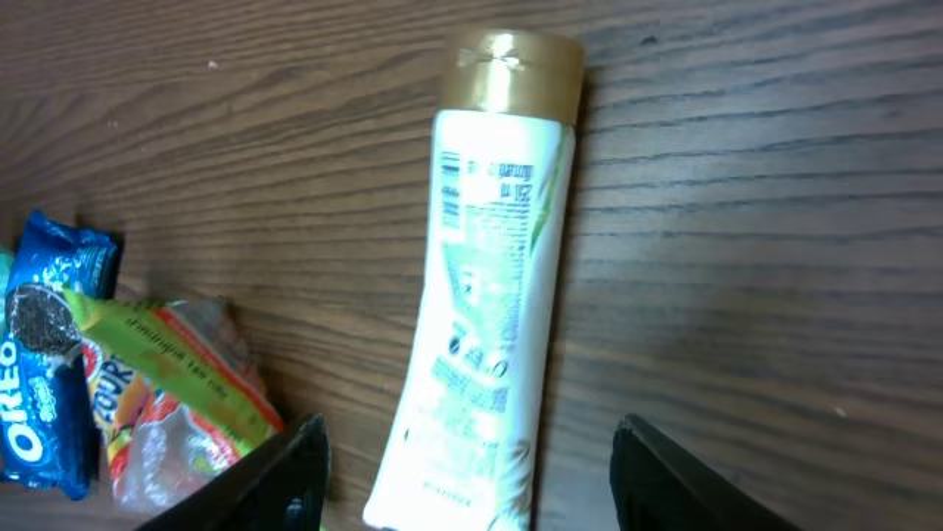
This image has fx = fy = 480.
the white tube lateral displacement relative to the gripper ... Left by 0.004 m.
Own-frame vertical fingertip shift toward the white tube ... Down.
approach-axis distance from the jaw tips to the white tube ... 0.062 m.
